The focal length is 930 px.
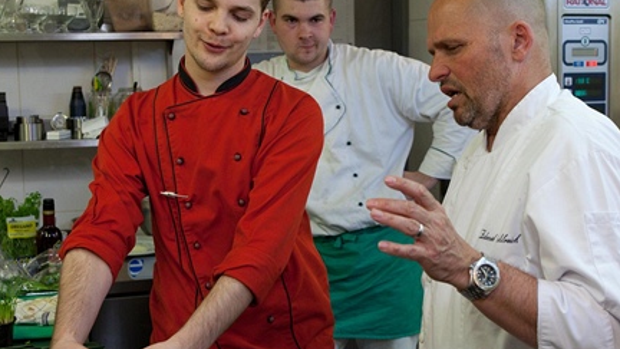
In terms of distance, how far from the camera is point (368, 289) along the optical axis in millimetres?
3245

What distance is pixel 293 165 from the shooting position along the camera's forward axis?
186 centimetres

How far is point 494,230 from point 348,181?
1.63 m

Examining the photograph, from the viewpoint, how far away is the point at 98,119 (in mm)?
3436

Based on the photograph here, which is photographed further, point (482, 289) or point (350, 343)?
point (350, 343)

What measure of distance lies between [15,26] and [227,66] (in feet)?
5.64

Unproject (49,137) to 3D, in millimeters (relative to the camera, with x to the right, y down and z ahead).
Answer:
(-949, -136, 3405)

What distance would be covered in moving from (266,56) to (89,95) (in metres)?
0.85

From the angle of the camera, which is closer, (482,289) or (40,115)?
(482,289)

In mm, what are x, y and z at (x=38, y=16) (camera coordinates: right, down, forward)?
(-979, -569, 3360)

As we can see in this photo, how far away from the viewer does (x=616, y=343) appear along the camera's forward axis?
4.73 ft

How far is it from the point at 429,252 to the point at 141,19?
2280mm

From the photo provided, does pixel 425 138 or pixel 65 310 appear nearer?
pixel 65 310

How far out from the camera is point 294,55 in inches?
128

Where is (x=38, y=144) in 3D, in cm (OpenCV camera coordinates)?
(-97, -11, 334)

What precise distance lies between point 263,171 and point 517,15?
1.90ft

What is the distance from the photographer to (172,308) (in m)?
1.92

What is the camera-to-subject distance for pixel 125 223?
186 cm

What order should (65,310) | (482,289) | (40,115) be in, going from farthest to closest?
(40,115) → (65,310) → (482,289)

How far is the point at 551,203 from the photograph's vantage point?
4.91ft

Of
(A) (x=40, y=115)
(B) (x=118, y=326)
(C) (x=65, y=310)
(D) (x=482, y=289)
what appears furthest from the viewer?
(A) (x=40, y=115)

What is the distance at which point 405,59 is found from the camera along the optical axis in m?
3.34

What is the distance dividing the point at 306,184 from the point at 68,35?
1.74m
